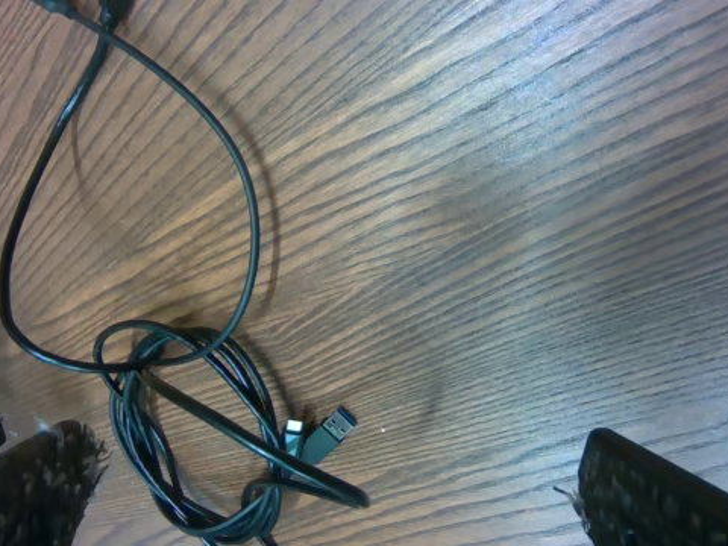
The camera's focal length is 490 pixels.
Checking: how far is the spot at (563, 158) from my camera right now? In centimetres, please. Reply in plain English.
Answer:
The spot at (563, 158) has a depth from the camera of 17.2 centimetres.
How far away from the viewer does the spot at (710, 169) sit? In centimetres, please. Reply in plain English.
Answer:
The distance from the camera to the spot at (710, 169) is 15.6 centimetres.
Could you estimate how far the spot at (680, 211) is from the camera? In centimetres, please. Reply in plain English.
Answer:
Looking through the camera, the spot at (680, 211) is about 16.3 centimetres away.
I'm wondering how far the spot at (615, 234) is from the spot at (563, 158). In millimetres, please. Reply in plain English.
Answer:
The direct distance between the spot at (563, 158) and the spot at (615, 234) works out to 32 millimetres.
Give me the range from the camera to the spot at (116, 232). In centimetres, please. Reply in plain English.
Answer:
The spot at (116, 232) is at a depth of 27.3 centimetres.
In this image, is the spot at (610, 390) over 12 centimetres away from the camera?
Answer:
yes
